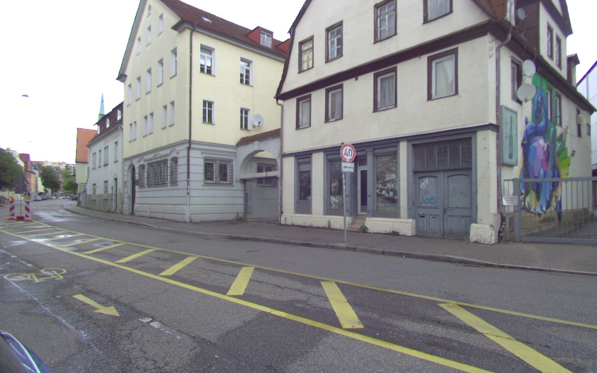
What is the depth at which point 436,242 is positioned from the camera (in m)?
10.8

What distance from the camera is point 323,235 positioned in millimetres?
13095

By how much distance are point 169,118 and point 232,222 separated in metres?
7.33

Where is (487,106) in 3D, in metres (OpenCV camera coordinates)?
(5.93, -2.45, 10.62)

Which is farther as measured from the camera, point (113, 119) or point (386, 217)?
point (113, 119)

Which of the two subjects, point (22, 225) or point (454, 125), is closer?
point (454, 125)

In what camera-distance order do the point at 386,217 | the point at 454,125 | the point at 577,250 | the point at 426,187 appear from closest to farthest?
1. the point at 577,250
2. the point at 454,125
3. the point at 426,187
4. the point at 386,217

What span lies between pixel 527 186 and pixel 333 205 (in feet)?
24.3

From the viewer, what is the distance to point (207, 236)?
14.0 metres

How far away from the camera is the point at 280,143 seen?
18.0 meters

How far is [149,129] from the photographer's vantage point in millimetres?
23227

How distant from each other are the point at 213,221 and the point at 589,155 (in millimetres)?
22582

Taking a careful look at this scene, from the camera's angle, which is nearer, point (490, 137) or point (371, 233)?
point (490, 137)

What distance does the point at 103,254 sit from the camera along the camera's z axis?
8.83 meters

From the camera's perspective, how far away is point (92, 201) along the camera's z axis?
36.5m

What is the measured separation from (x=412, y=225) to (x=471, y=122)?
3.91 m

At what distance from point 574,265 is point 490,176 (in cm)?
355

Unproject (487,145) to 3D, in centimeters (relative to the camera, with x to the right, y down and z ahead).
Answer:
(589, -125, 1053)

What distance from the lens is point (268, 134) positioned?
19006 millimetres

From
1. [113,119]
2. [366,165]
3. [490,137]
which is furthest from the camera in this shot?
[113,119]

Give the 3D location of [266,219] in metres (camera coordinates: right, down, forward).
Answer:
(-2.09, 2.12, 22.14)

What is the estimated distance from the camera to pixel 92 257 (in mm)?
8452

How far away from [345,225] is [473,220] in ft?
16.5
